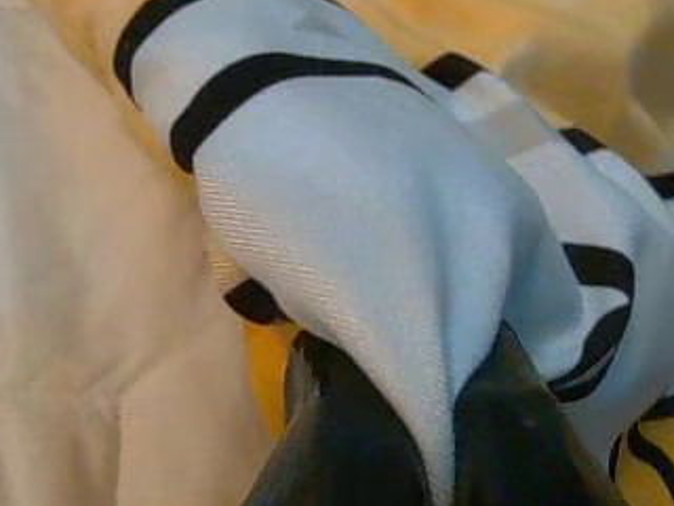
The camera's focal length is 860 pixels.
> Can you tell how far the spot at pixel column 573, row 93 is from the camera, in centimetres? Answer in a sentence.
The camera sees the spot at pixel column 573, row 93 at a depth of 19.5 centimetres.
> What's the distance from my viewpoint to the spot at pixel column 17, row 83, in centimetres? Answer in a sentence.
Seen from the camera, the spot at pixel column 17, row 83 lies at a depth of 19.0 centimetres.
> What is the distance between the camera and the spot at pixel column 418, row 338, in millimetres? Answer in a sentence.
Looking through the camera, the spot at pixel column 418, row 338 is about 72 millimetres away.
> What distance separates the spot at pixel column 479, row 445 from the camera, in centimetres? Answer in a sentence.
The spot at pixel column 479, row 445 is at a depth of 6.5 centimetres.
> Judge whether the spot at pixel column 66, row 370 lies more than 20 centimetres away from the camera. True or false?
false
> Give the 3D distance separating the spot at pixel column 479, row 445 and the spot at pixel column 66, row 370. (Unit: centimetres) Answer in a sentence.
The spot at pixel column 66, row 370 lies at a distance from the spot at pixel column 479, row 445 of about 11.6 centimetres.
